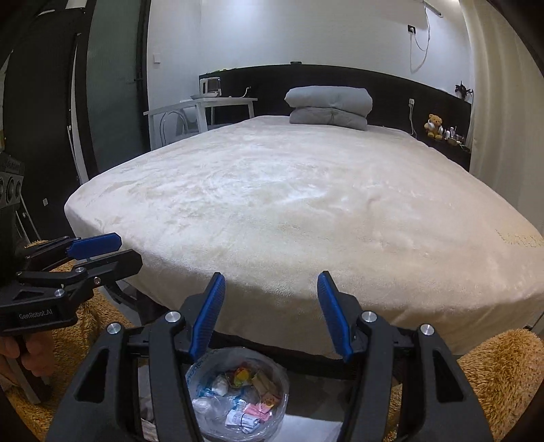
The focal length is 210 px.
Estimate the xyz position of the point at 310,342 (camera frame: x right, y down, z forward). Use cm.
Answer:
(5.9, 17.1, 26.6)

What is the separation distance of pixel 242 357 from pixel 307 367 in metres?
0.170

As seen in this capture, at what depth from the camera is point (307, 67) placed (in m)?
1.573

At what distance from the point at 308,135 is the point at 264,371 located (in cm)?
92.3

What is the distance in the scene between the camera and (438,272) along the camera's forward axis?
0.202 metres

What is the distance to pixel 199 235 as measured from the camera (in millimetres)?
291

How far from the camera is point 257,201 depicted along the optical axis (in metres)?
0.331

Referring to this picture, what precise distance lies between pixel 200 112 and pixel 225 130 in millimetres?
264

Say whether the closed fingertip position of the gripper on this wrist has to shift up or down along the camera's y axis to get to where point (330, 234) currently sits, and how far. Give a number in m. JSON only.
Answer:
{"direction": "up", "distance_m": 0.025}

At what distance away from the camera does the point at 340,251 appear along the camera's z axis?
9.79 inches

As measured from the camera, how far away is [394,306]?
0.201 meters

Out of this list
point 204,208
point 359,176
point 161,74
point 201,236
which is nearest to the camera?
point 201,236

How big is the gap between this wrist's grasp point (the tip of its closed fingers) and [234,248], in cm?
14.9

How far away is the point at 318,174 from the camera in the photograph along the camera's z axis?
42.9 centimetres

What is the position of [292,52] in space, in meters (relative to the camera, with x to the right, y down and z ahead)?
(0.232, -1.735, 1.549)

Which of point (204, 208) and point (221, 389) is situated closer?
point (204, 208)

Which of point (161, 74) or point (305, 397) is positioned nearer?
point (305, 397)

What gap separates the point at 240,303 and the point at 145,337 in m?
0.204

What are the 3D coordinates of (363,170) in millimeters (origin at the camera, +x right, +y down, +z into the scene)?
(225, -131, 454)

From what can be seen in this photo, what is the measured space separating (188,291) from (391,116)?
7.104ft

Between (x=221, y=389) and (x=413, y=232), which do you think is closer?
(x=413, y=232)

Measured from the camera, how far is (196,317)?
3.09 inches

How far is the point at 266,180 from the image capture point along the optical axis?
0.410 m

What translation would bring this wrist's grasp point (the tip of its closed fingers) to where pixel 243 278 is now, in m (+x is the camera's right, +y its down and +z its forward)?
(-0.033, 0.028, 0.119)

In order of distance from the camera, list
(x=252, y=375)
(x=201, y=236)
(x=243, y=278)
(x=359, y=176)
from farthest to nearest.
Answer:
1. (x=252, y=375)
2. (x=359, y=176)
3. (x=201, y=236)
4. (x=243, y=278)

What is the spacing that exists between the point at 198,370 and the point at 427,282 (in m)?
0.506

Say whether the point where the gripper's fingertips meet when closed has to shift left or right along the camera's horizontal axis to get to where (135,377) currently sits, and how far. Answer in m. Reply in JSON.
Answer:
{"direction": "left", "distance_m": 0.054}
